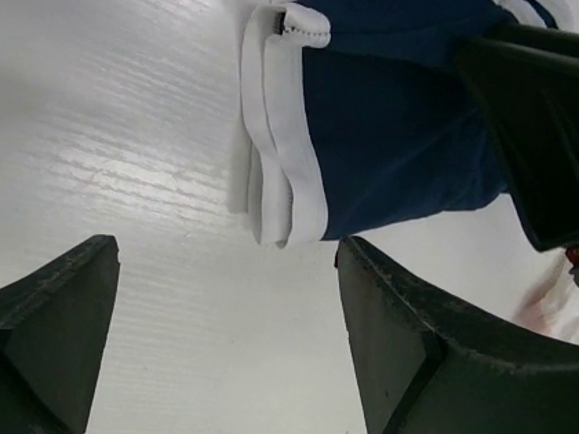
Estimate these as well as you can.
(1) Distance, pixel column 70, row 131 to pixel column 29, row 47 (centimeters)? No need to be exact.
Solution: 3 cm
(2) please estimate depth for pixel column 363, row 317
Measure in centimeters. No need to be exact.
Solution: 12 cm
(3) How far is pixel column 199, row 199 to pixel column 363, row 317 (centimeters)? No need to be exact.
Solution: 12 cm
(4) Camera distance of pixel column 266, row 371 (centimeters)? No need to be exact.
Solution: 30 cm
(5) how far away is pixel column 219, row 175 from the camera in this shot
Measure in centimeters. No need to be exact.
Solution: 23 cm
